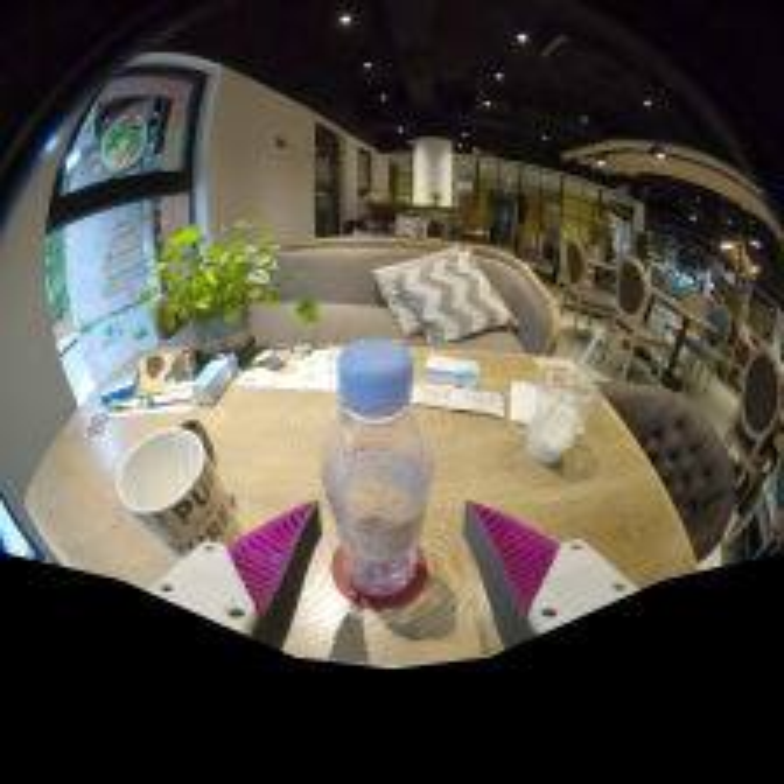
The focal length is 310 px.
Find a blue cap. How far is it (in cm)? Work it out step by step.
Pixel: (376, 362)
Endpoints: (337, 378), (411, 378)
Span in the image = 411 - 337 = 74 px
True span ≈ 2.8 cm
Distance = focal length * true span / span in the image = 310 * 2.8 / 74 = 11.7 cm
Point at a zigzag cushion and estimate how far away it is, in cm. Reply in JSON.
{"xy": [446, 292], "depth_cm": 119.0}
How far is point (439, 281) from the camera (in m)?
1.21
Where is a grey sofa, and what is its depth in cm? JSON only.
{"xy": [351, 288], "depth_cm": 144.9}
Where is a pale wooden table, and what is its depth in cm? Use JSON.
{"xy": [299, 449], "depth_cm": 38.4}
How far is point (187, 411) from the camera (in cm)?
43.4
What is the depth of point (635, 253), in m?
4.13
